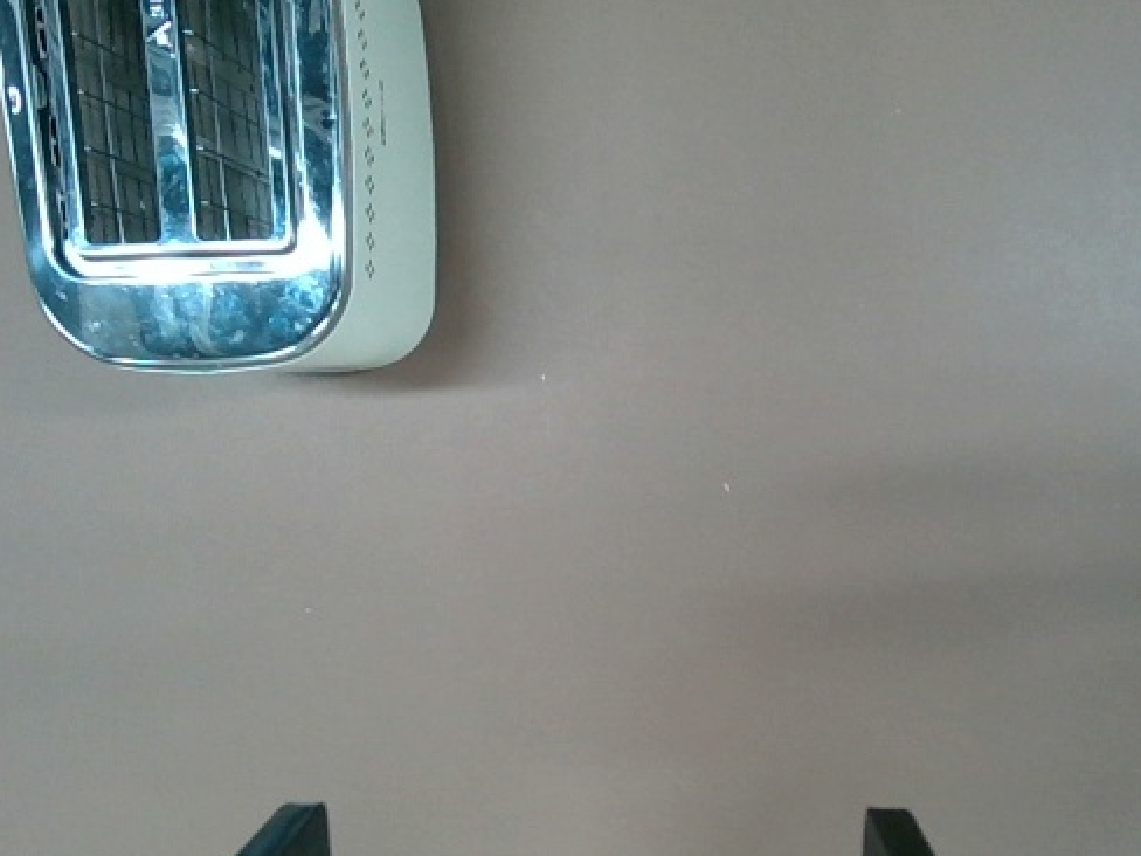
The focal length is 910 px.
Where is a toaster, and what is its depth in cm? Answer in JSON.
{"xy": [216, 111], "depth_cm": 42.6}
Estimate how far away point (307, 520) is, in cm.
60.8
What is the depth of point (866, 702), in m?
0.62
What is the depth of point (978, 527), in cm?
59.9
